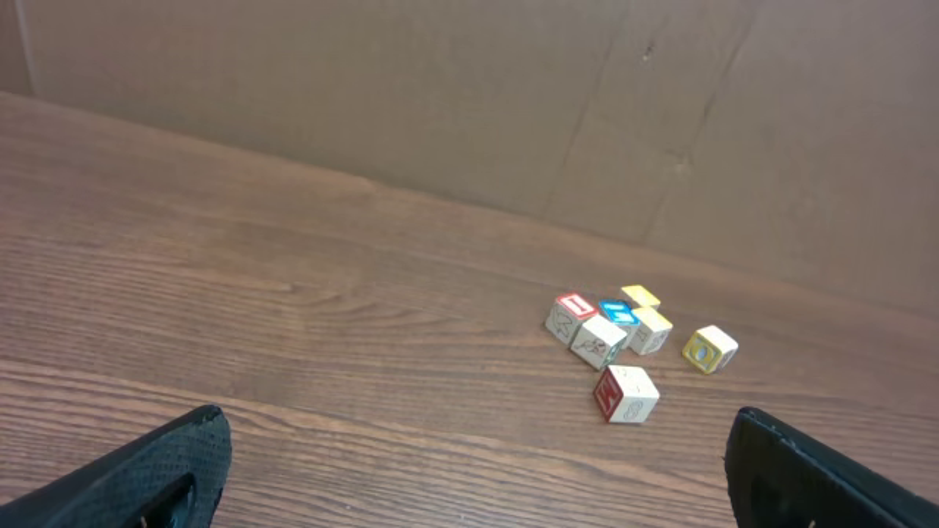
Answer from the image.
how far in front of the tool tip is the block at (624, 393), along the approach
approx. 190 millimetres
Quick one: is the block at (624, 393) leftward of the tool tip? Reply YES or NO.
NO
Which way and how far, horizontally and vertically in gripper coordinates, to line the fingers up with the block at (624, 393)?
right by 108 millimetres, then down by 156 millimetres
